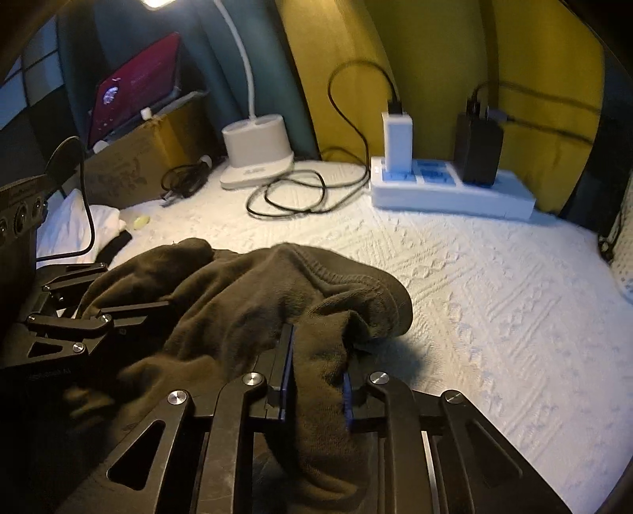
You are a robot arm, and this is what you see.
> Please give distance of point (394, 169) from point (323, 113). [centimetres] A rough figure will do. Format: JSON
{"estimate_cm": 13}
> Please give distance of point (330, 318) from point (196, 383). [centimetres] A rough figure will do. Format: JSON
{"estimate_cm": 9}
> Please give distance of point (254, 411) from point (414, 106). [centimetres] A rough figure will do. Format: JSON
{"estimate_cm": 28}
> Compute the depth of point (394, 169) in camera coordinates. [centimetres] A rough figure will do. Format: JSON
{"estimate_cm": 22}
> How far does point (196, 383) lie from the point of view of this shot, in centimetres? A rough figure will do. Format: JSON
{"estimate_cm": 12}
